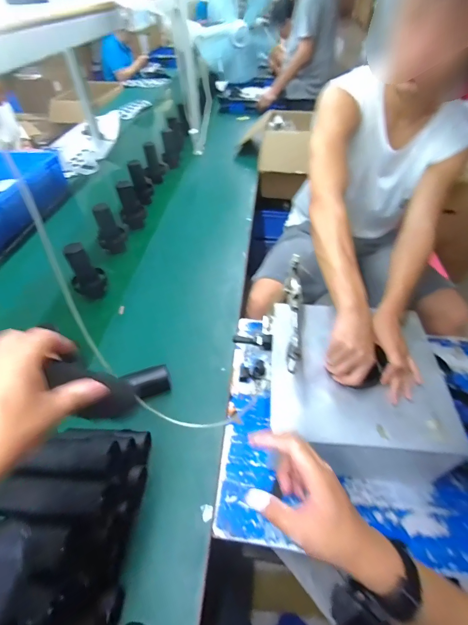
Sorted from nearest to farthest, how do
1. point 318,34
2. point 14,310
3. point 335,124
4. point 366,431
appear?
point 366,431 → point 335,124 → point 14,310 → point 318,34

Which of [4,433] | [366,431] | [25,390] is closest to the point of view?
[4,433]

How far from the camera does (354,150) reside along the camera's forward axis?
777 millimetres

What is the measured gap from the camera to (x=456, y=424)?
1.676ft

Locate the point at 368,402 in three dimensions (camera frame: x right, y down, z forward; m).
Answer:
(0.230, 0.153, 0.537)

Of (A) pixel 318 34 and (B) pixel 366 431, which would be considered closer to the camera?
(B) pixel 366 431

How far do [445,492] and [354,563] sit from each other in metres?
0.389

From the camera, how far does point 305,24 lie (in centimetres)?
184.8

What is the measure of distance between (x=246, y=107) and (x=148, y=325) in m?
1.912

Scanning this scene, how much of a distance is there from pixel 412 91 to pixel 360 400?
64.2 centimetres

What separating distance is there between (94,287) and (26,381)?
72.1 centimetres

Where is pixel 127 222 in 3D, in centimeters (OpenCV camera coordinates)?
(-40.7, -34.2, 119.9)

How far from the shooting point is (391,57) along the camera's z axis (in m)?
0.650

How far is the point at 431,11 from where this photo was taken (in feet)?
1.797

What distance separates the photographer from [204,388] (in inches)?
39.41

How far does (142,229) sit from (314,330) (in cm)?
84.7

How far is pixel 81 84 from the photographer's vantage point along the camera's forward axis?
1515 mm

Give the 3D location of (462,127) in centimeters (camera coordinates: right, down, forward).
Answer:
(52.2, -42.0, 71.8)

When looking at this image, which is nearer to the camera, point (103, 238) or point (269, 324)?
point (269, 324)

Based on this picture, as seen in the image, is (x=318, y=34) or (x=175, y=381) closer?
(x=175, y=381)

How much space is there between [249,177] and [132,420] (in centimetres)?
128.1

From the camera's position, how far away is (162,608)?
0.512 m

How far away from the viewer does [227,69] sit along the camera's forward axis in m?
2.256
